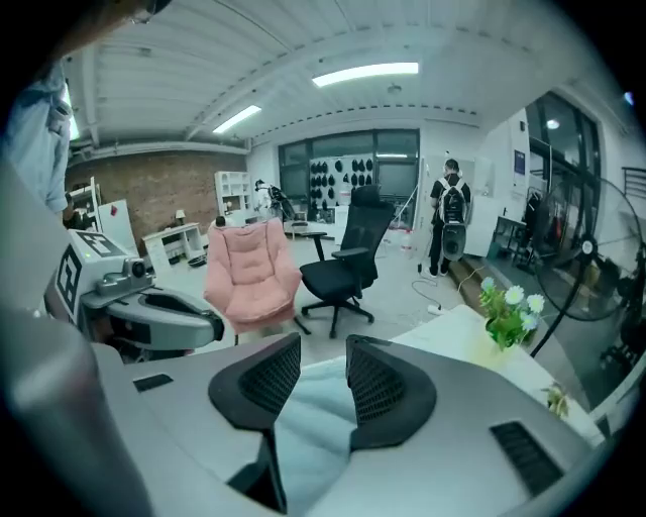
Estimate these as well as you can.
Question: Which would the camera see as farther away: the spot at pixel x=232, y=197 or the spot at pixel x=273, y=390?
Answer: Between the spot at pixel x=273, y=390 and the spot at pixel x=232, y=197, the one that lies farther from the camera is the spot at pixel x=232, y=197.

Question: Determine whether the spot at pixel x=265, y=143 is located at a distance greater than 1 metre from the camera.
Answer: Yes.

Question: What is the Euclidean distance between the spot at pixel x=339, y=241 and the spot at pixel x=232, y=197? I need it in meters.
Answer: A string stretched from the spot at pixel x=339, y=241 to the spot at pixel x=232, y=197 would measure 3.06 metres.

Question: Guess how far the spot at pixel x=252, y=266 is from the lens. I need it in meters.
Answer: The camera sees the spot at pixel x=252, y=266 at a depth of 1.19 metres.

